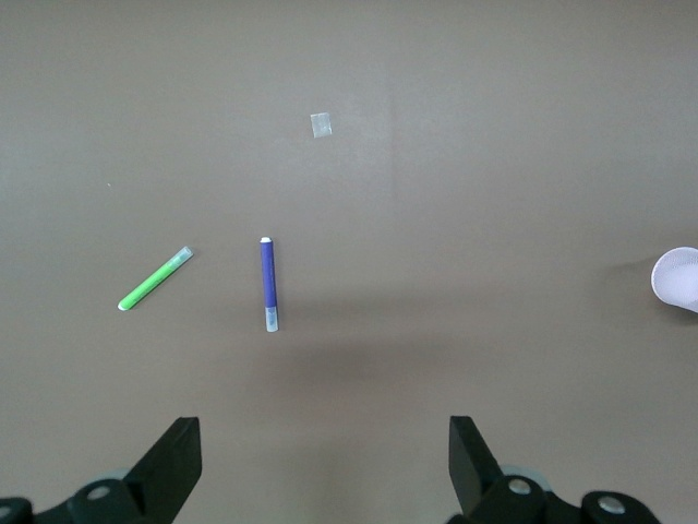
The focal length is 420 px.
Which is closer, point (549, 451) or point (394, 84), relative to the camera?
point (394, 84)

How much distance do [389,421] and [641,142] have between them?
514 millimetres

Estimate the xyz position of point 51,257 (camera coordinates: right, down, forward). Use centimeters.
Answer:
(-42.8, -1.4, 59.6)

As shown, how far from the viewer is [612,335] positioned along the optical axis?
0.594 metres

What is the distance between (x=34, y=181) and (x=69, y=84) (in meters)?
0.141

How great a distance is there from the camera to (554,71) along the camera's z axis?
0.539m

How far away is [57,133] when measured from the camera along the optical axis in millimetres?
568

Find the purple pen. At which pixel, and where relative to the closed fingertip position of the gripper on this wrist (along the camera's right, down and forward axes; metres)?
(269,284), offset (-0.104, -0.038, 0.423)

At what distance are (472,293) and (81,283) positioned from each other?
0.557 m

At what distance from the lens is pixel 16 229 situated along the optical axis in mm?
591

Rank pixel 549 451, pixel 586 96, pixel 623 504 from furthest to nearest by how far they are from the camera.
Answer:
pixel 549 451 → pixel 586 96 → pixel 623 504

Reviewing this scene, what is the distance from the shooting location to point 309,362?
2.005ft

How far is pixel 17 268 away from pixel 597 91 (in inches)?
32.65

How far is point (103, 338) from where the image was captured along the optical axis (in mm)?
614

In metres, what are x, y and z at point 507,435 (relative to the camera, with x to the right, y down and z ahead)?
(0.230, 0.249, 0.621)

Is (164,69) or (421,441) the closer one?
(164,69)

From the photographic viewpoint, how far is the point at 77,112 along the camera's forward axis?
1.846 ft

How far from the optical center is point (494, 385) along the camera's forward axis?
0.610 metres
